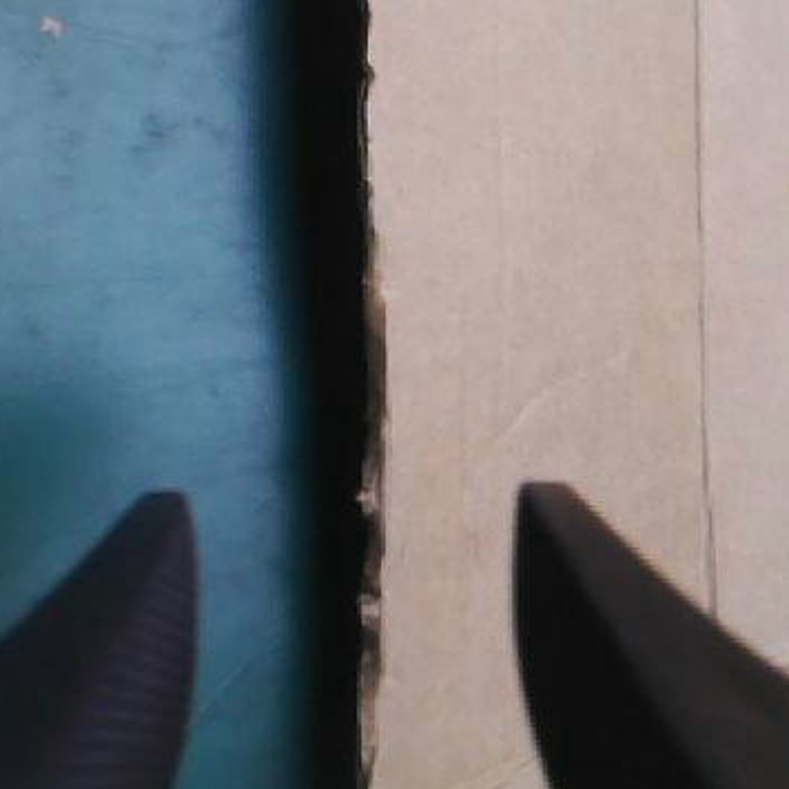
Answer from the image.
1. Quick one: is the box at pixel [712, 247] leftward of the tool tip?
[A] Yes
[B] No
B
2. Determine the axial distance between the fingertips and the box at pixel [712, 247].
[A] 14.2 cm
[B] 8.4 cm
A
